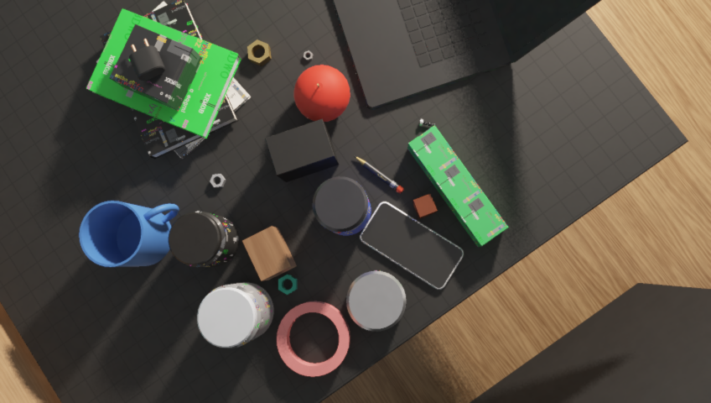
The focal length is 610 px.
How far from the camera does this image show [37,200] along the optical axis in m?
0.942

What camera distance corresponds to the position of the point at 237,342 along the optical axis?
78.7 centimetres

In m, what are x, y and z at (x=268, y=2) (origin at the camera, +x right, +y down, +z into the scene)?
(-0.135, -0.310, 0.950)

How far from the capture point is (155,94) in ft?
2.773

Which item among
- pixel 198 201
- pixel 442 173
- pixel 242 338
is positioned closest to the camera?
pixel 242 338

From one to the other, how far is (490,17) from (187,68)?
0.452 metres

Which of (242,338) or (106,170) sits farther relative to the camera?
(106,170)

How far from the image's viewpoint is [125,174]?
0.937 metres

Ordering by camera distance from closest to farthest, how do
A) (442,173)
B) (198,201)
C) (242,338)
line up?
(242,338)
(442,173)
(198,201)

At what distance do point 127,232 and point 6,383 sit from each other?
0.265 m

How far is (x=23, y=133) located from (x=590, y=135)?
86.9cm

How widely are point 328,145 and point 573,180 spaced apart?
365mm

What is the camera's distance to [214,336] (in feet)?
2.591

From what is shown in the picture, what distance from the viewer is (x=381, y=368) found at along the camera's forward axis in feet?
5.011

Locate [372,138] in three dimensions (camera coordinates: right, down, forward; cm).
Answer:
(2.6, -9.4, 91.8)

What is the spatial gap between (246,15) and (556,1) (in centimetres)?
46.0

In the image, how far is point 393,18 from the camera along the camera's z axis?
36.30 inches

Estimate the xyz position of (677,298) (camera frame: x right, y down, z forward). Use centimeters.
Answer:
(65.2, 19.6, 123.3)

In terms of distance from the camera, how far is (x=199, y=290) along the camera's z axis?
0.912m

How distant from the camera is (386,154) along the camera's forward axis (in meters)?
0.914

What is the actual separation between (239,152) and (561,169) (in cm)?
48.3

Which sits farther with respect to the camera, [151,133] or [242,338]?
[151,133]
